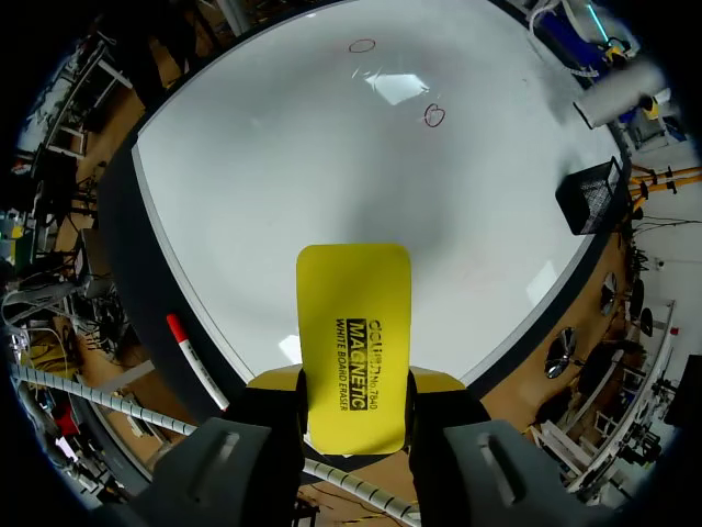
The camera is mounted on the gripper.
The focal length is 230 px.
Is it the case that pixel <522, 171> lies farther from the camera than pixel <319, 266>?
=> yes
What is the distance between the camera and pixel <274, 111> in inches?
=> 8.2
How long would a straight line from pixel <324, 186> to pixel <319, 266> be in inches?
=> 5.8
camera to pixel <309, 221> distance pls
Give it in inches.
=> 8.5
